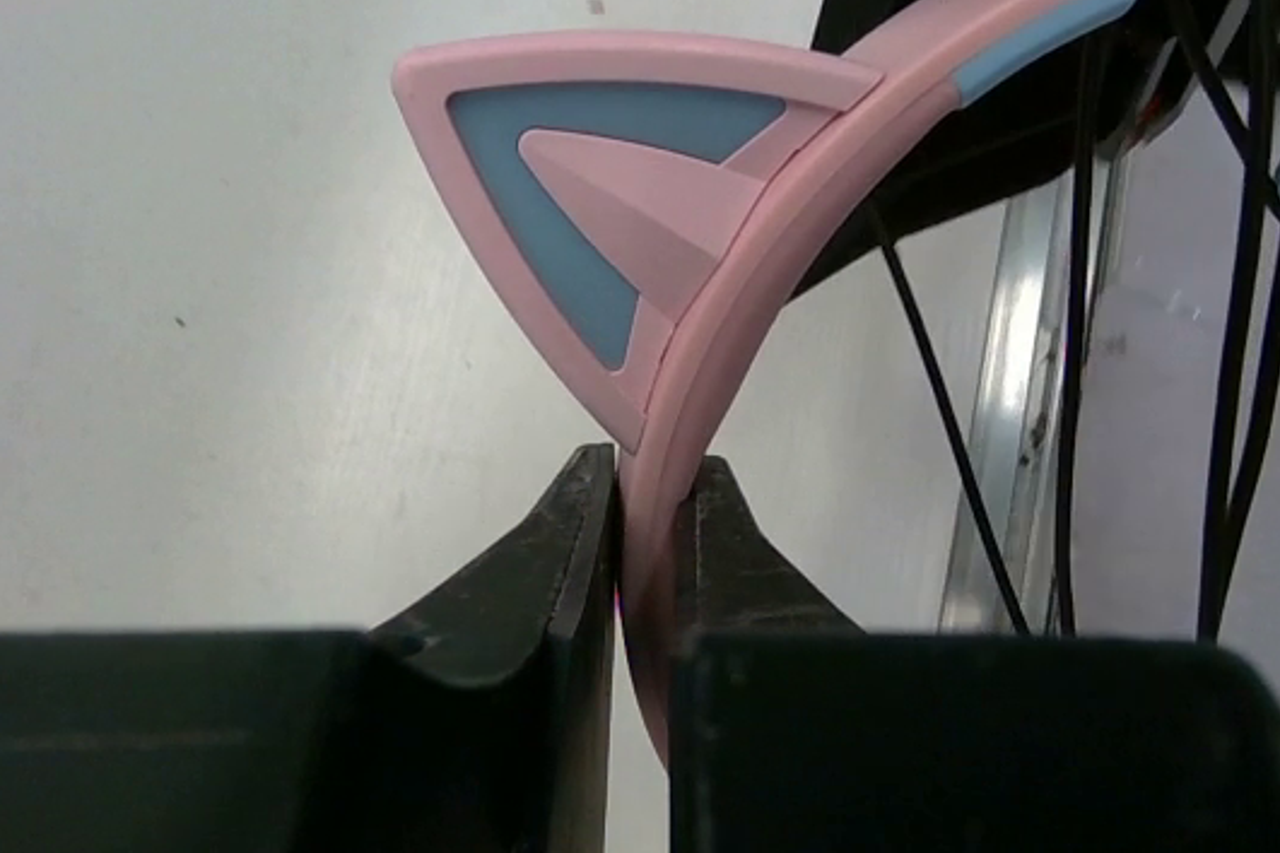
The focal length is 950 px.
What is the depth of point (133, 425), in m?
0.385
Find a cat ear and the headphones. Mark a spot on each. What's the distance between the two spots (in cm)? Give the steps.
Cat ear: at (601, 162), depth ≈ 10.6 cm
Headphones: at (644, 186), depth ≈ 10.7 cm
Gap across the image ≈ 0.5 cm
Depth gap = 10.7 - 10.6 = 0.1 cm
Straight-line distance = √(gap across the image² + depth gap²) = √(0.5² + 0.1²) = 0.5 cm
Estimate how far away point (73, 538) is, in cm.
37.8
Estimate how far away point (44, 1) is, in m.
0.427
